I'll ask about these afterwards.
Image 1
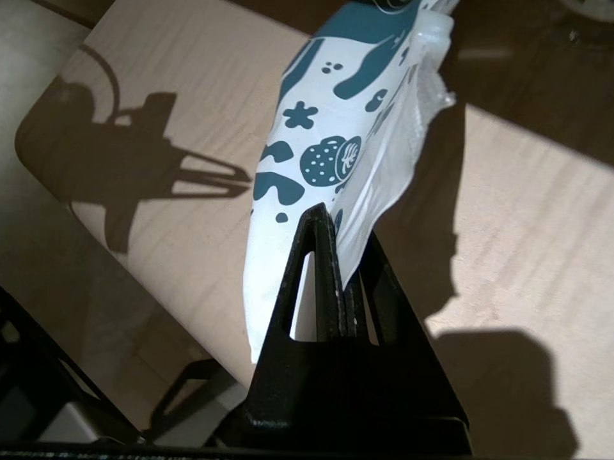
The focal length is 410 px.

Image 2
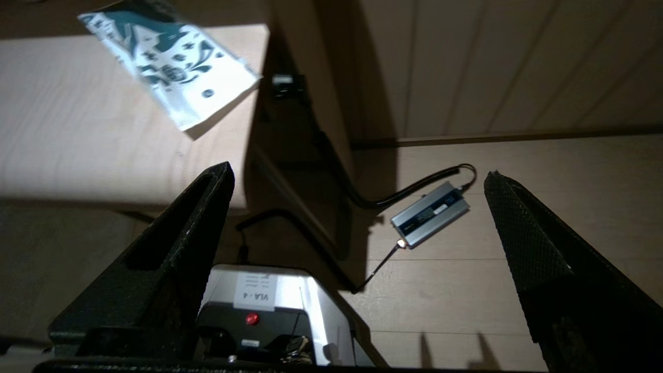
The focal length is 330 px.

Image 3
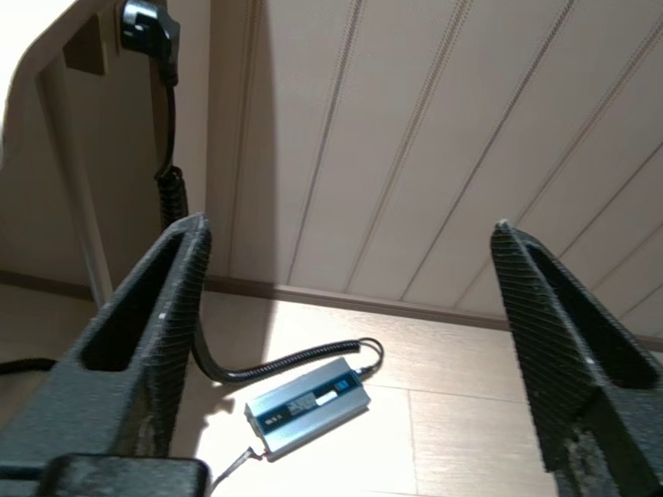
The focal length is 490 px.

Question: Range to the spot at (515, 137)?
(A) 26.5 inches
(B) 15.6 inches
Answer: (A) 26.5 inches

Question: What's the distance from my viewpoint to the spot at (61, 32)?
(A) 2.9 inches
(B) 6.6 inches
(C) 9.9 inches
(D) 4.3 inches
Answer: (C) 9.9 inches

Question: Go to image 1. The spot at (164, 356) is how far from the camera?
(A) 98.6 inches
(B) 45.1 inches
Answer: (B) 45.1 inches

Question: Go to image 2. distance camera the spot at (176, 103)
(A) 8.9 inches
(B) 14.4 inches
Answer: (B) 14.4 inches

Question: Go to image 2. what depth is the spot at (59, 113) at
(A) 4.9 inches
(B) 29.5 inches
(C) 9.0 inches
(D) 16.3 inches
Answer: (D) 16.3 inches

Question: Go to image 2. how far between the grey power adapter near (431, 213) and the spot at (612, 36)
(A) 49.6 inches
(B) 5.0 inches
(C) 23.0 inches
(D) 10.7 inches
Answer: (C) 23.0 inches

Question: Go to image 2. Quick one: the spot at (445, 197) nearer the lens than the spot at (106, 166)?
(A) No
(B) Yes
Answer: (A) No

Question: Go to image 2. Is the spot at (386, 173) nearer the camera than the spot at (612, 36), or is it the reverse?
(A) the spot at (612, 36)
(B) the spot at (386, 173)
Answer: (A) the spot at (612, 36)

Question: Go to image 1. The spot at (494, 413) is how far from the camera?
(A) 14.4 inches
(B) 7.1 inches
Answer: (B) 7.1 inches

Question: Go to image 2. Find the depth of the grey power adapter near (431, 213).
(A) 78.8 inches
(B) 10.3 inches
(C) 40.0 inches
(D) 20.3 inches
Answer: (C) 40.0 inches

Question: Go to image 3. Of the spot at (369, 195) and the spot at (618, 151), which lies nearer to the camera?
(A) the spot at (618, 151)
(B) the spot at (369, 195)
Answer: (A) the spot at (618, 151)

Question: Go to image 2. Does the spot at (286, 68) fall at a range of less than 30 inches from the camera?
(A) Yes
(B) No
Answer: (A) Yes

